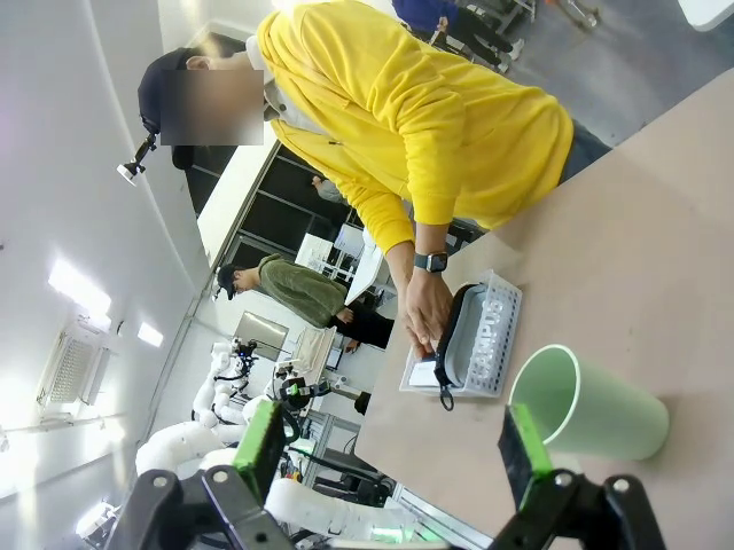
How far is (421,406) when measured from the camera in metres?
0.907

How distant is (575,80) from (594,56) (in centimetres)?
23.6

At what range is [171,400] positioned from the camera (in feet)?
16.673

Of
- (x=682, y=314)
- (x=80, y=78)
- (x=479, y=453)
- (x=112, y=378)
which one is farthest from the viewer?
(x=112, y=378)

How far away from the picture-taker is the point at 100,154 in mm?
2026

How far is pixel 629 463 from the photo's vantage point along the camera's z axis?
34.3 cm

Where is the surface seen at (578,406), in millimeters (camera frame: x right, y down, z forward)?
(154, 89, 268)

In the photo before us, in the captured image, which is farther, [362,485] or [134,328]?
[134,328]

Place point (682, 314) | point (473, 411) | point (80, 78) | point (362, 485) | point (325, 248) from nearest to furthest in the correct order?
point (682, 314), point (473, 411), point (80, 78), point (362, 485), point (325, 248)

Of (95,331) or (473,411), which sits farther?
(95,331)

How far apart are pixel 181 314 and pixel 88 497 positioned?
2591mm

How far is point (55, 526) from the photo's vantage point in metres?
2.442

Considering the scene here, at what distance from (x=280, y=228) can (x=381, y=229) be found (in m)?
5.087

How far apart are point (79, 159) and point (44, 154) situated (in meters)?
0.331

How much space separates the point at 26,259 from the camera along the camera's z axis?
1659 millimetres

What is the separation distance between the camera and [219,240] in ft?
17.886

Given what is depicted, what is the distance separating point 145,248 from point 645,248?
3607 mm

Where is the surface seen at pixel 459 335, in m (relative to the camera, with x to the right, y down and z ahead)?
(0.151, 0.085, 0.675)

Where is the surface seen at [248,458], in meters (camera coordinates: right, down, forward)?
(-0.033, 0.048, 0.105)

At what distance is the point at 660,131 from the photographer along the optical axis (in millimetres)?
457

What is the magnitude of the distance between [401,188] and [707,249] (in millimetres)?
660

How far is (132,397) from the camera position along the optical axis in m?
3.994

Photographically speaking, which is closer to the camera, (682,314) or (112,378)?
(682,314)
